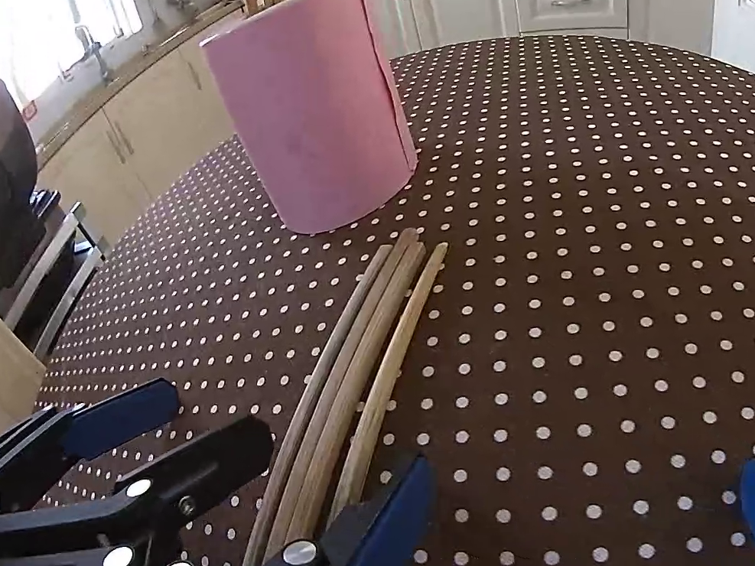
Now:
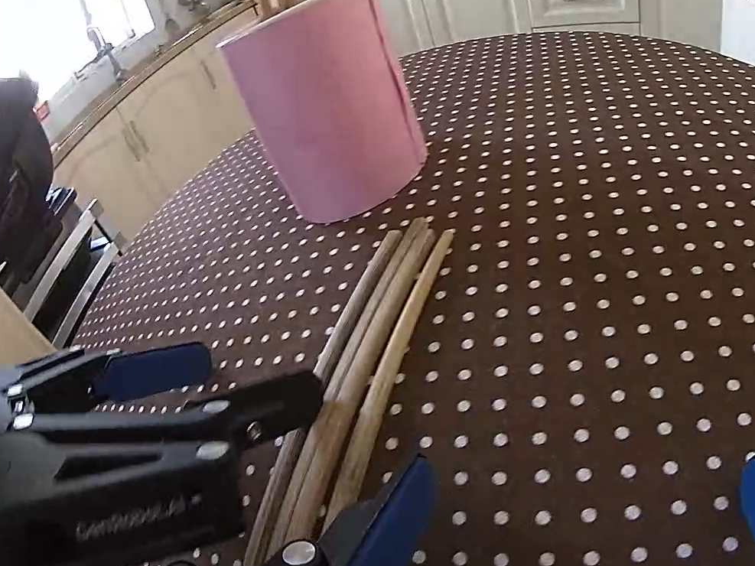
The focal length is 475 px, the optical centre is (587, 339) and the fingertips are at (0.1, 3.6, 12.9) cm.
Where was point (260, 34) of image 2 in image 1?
[243, 33]
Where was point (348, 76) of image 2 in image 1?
[335, 78]
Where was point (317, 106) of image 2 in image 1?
[303, 109]
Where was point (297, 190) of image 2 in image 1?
[281, 198]
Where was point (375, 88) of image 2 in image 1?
[364, 90]
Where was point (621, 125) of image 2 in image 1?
[620, 133]
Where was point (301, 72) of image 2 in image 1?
[286, 73]
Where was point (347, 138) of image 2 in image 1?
[334, 143]
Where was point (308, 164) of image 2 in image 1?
[293, 170]
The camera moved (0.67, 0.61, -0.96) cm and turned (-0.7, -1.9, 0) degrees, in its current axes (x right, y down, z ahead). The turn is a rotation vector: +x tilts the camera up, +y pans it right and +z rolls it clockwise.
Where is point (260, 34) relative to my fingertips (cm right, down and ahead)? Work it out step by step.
Same point in image 1: (243, 33)
Lens distortion: too large to triangulate
Depth by eye ≈ 13.5 cm
Right of the camera ≈ -14.1 cm
Down from the camera ≈ -13.1 cm
Offset = (right, down, depth) − fingertips = (-14.1, -13.1, 13.5) − (0.1, 3.6, 12.9) = (-14.2, -16.7, 0.6) cm
Between the fingers? no
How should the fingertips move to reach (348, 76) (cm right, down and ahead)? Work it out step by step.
Same point in image 1: (335, 78)
Lens distortion: too large to triangulate
Depth by eye ≈ 17.2 cm
Right of the camera ≈ -10.9 cm
Down from the camera ≈ -12.0 cm
Offset = (right, down, depth) − fingertips = (-10.9, -12.0, 17.2) − (0.1, 3.6, 12.9) = (-11.0, -15.6, 4.3) cm
Between the fingers? no
